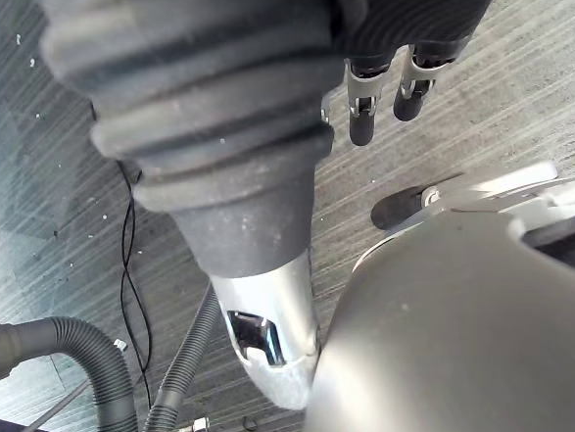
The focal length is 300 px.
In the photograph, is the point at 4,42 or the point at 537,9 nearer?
the point at 537,9

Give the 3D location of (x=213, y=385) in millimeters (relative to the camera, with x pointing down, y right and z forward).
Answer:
(427, -187, 726)

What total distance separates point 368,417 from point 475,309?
0.040 metres

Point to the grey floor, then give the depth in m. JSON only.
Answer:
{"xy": [524, 97], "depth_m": 0.533}

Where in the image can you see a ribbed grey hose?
(103, 370)

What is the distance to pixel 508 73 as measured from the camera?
0.538 metres

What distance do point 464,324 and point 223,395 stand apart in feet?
2.600

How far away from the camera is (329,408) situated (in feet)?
0.244

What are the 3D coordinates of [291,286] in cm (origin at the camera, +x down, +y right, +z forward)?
(1.8, 0.1, 7.2)

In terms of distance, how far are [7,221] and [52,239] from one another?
20.9 centimetres

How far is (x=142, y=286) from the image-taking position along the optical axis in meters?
0.784

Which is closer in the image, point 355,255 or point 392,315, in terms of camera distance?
point 392,315

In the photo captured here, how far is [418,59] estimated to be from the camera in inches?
6.09

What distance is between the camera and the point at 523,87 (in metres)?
0.533

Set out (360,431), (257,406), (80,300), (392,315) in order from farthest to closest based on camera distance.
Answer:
(80,300)
(257,406)
(392,315)
(360,431)

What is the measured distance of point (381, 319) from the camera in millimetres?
94

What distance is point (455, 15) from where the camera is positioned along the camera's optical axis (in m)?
0.092

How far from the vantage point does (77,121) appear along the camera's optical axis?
2.725ft

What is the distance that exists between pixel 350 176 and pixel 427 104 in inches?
7.56
